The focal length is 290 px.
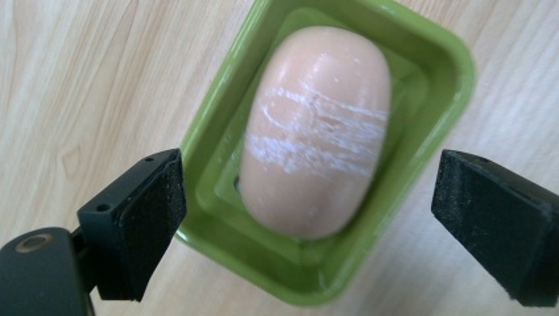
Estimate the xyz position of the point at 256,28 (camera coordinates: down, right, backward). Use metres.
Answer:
(-0.050, -0.009, -0.110)

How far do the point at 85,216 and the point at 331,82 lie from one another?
0.280ft

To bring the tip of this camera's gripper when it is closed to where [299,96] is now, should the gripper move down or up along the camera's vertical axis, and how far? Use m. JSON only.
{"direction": "up", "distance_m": 0.025}

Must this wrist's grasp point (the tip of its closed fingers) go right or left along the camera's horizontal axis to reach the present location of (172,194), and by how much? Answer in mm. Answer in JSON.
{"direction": "left", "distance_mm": 42}

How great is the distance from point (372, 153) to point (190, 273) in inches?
4.80

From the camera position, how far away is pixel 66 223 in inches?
6.62

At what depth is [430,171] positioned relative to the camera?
0.143 metres

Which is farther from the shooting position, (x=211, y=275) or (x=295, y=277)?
(x=211, y=275)

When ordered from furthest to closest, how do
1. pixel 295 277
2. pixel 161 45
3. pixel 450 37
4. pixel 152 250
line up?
pixel 161 45, pixel 295 277, pixel 450 37, pixel 152 250

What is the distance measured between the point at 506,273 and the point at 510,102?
0.102 metres

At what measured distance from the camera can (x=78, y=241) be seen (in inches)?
2.49

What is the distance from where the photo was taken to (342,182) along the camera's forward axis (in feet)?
0.365

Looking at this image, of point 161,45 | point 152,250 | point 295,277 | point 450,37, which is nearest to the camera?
point 152,250

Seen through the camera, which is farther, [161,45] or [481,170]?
[161,45]

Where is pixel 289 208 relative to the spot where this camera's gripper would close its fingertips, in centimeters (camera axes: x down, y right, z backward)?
(1.8, -0.6, -0.3)

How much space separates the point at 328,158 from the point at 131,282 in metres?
0.074

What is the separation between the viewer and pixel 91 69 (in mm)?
154

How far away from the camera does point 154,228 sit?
76mm

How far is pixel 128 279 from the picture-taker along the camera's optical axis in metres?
0.065

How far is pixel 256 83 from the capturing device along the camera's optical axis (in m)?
0.129

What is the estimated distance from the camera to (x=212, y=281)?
16.2cm

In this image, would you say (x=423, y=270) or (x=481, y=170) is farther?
(x=423, y=270)

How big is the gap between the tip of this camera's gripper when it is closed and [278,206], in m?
0.020

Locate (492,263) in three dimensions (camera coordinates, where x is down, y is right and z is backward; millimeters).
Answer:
(28, 56, -74)

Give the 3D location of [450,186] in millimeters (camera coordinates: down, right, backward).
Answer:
(9, 54, -91)

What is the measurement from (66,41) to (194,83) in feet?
0.244

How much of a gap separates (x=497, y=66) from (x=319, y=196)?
10.8cm
